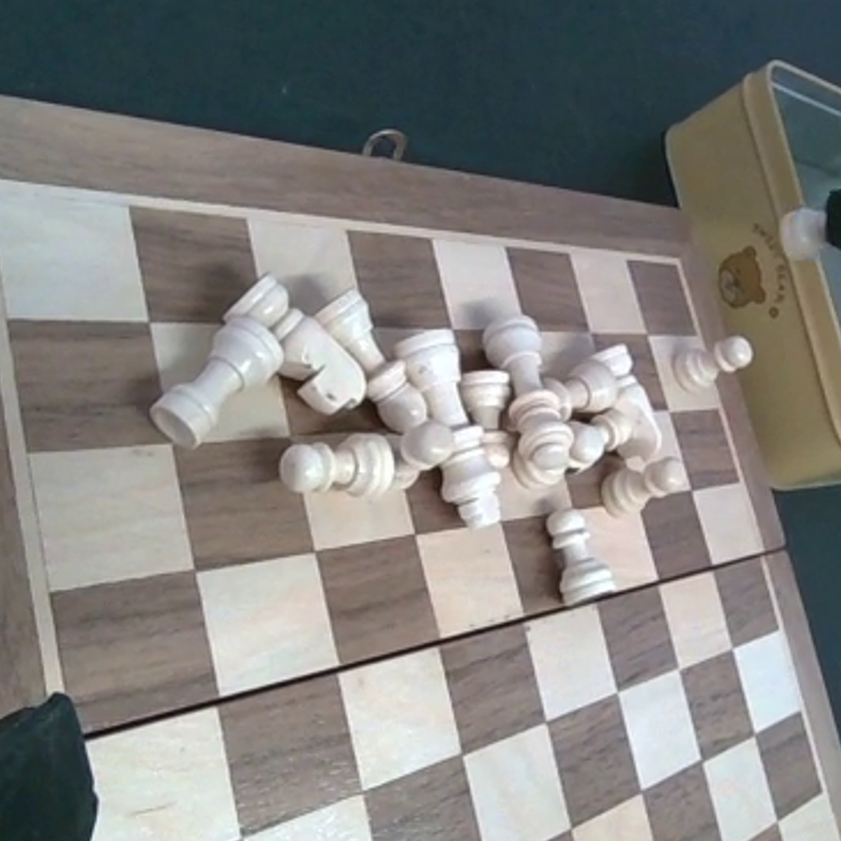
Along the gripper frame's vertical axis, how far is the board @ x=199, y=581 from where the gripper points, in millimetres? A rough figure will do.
The gripper should go 42 mm down.
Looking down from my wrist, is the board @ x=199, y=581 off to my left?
Yes
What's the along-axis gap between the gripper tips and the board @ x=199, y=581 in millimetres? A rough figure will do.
The board @ x=199, y=581 is 96 mm ahead.
